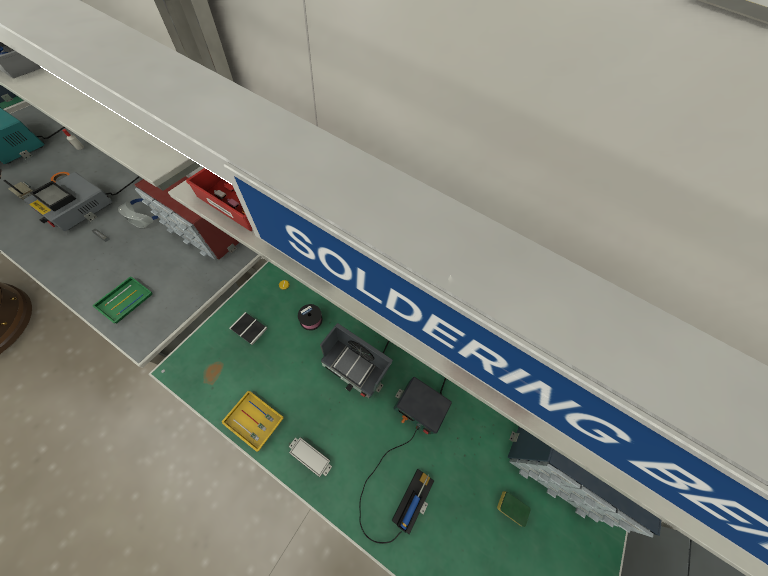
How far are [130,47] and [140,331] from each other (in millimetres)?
1262

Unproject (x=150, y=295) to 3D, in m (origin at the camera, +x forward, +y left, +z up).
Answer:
(1.279, 1.016, -0.033)

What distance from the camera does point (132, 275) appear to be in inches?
51.88

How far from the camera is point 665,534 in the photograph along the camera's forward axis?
1.308m

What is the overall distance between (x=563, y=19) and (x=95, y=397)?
2622 millimetres

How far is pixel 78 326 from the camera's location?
195.8 cm

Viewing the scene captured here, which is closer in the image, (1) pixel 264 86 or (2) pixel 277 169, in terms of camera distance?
(2) pixel 277 169

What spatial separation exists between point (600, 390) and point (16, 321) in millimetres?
2982

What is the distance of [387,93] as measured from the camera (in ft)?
1.909

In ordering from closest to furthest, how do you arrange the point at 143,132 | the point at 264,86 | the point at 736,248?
1. the point at 736,248
2. the point at 264,86
3. the point at 143,132

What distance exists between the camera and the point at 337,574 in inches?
59.81

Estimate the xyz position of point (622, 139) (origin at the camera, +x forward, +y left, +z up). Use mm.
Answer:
(432, -350, 218)

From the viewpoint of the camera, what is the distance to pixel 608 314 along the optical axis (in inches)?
7.83

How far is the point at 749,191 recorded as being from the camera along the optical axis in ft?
1.305

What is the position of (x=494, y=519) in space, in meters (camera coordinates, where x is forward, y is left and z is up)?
(1.034, -0.389, -0.814)

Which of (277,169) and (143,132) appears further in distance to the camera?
(143,132)

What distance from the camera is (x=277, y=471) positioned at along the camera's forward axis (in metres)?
1.035

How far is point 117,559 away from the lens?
146.3cm

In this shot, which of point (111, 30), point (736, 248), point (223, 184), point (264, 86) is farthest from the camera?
point (223, 184)

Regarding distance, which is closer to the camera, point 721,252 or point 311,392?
point 721,252

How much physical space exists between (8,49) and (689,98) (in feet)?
6.309

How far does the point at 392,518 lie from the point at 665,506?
2.504 ft

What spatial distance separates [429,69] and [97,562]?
247.4 centimetres
